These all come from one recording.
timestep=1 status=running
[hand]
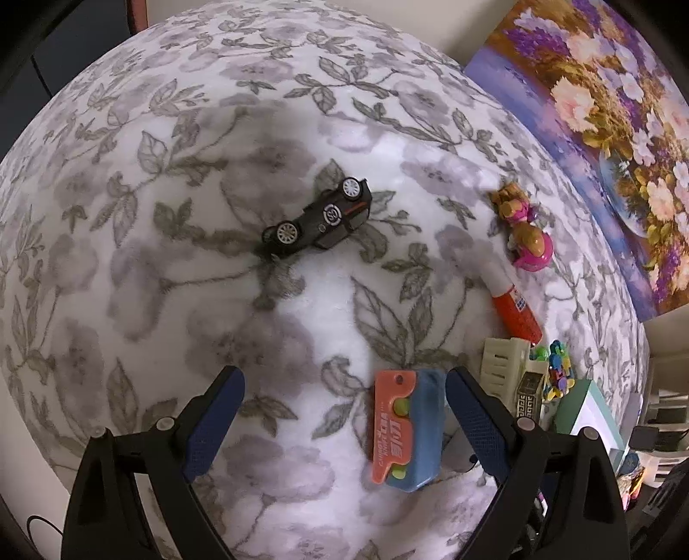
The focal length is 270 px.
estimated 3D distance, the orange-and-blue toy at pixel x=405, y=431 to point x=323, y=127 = 20.2 centimeters
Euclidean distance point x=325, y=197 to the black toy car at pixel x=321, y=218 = 1.2 centimeters
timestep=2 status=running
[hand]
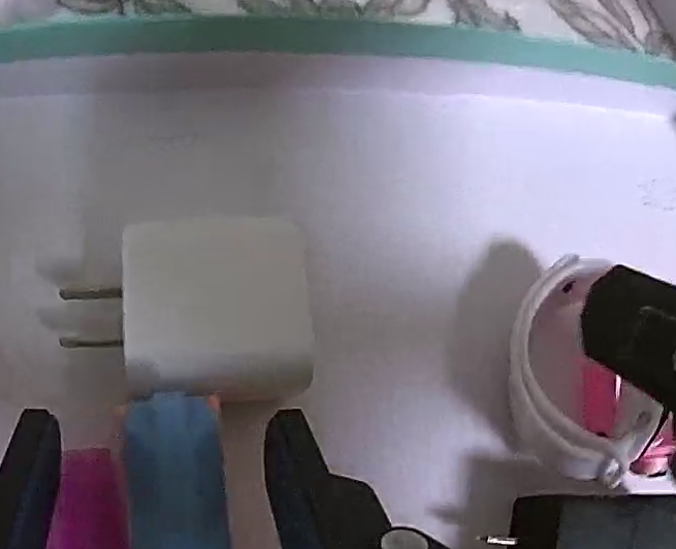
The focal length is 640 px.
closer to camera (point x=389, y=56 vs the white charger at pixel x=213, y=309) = The white charger at pixel x=213, y=309
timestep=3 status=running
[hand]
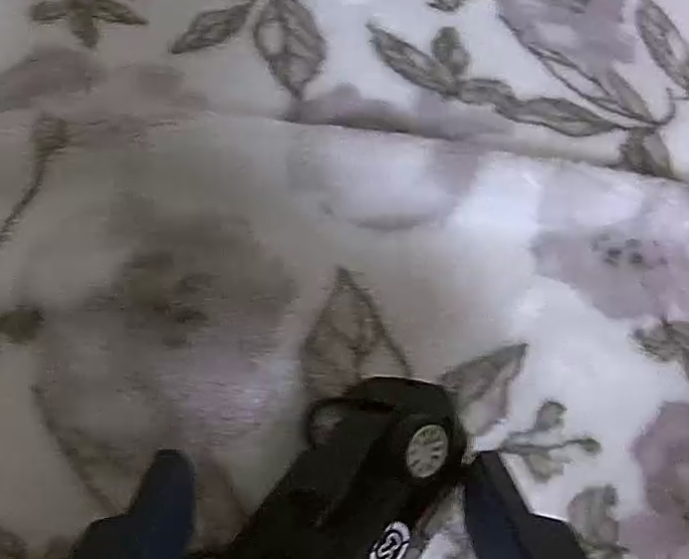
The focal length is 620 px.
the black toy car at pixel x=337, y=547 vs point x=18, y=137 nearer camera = The black toy car at pixel x=337, y=547
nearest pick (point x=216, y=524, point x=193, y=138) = Point x=216, y=524
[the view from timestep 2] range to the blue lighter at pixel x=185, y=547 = 10.6 centimeters
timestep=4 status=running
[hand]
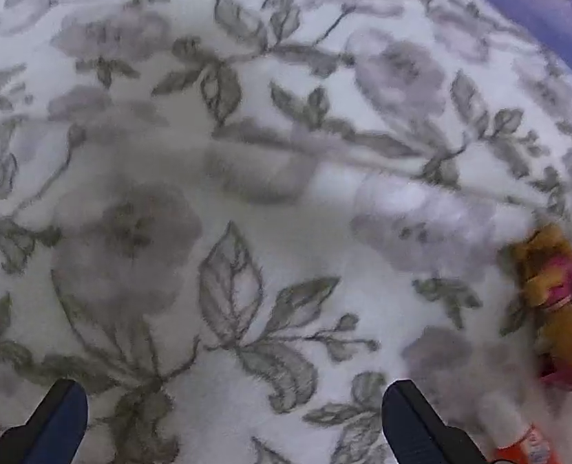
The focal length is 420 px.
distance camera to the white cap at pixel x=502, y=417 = 15.1 centimeters
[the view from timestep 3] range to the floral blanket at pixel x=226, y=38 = 17.2 centimeters
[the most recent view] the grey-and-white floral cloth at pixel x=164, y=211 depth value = 17.4 centimeters
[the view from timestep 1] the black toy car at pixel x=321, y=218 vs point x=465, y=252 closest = The black toy car at pixel x=321, y=218
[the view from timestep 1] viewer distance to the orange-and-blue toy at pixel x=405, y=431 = 11.9 centimeters
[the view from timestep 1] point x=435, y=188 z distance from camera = 18.7 centimeters
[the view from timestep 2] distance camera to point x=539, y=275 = 19.6 centimeters
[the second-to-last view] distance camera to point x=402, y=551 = 10.5 centimeters
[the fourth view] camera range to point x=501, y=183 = 21.5 centimeters
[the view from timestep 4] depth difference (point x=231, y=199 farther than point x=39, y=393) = 4.7 centimeters
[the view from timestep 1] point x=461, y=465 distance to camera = 15.1 centimeters
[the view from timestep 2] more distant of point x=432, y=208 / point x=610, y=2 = Point x=610, y=2
